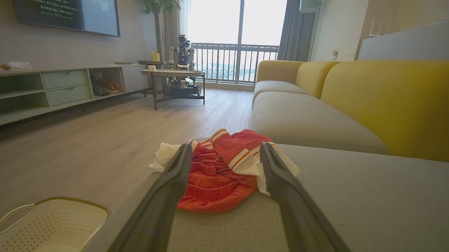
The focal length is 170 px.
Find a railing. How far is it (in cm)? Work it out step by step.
Location: (228, 61)
Opposite edges: (233, 83), (235, 44)
Size in the image = sqrt((235 - 233)**2 + (83 - 44)**2) = 39 px
Real size ~ 84.7 cm
Depth = focal length * real size / size in the image = 170 * 84.7 / 39 = 369.2 cm
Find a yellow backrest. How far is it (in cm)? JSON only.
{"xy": [314, 70], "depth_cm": 186.9}
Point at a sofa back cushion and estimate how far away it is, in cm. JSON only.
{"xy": [390, 93], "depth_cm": 75.2}
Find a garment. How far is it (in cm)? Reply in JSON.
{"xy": [226, 176], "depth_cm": 32.3}
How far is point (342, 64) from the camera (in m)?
1.331
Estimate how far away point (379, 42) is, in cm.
131.9
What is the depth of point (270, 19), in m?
3.462
